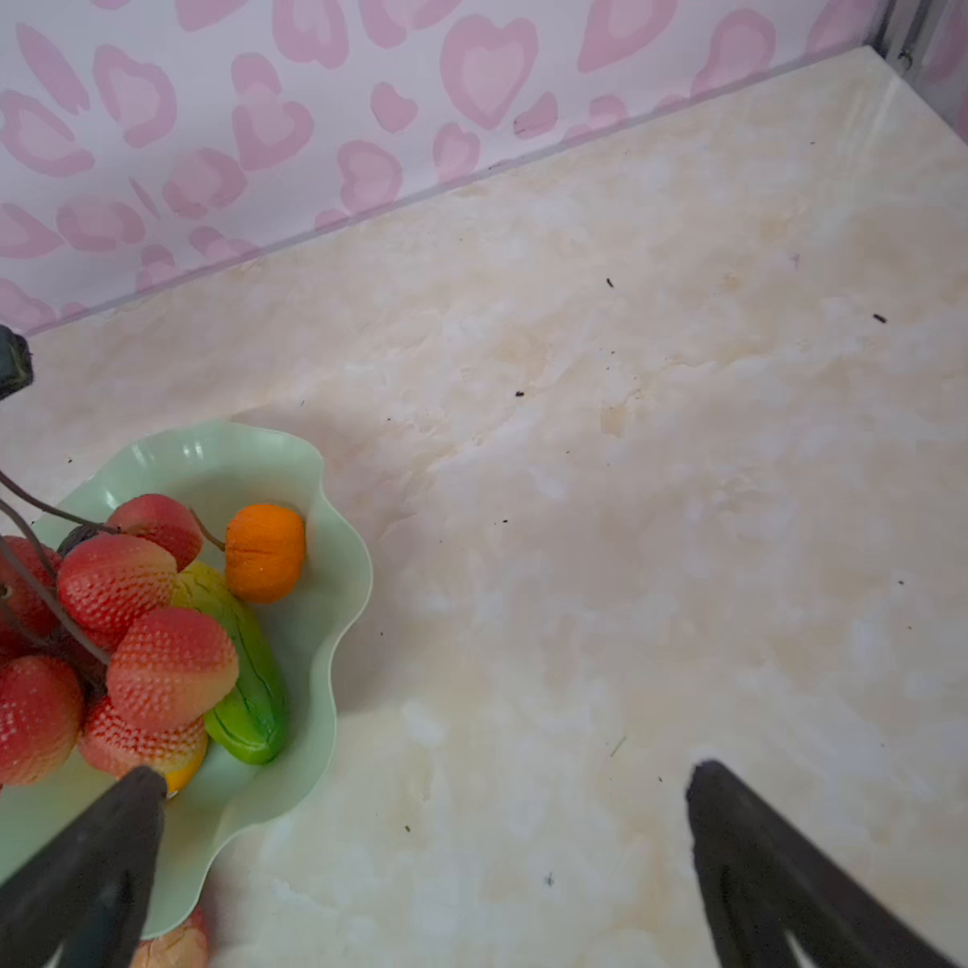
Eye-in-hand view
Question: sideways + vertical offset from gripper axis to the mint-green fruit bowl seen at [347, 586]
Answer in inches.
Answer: 1.3 to the left, 2.8 down

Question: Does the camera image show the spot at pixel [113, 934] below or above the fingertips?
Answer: below

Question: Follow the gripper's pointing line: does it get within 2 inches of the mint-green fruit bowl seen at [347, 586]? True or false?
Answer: false

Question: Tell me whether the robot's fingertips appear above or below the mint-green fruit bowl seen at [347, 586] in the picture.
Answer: below

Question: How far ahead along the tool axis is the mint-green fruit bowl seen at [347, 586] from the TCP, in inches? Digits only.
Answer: 5.9

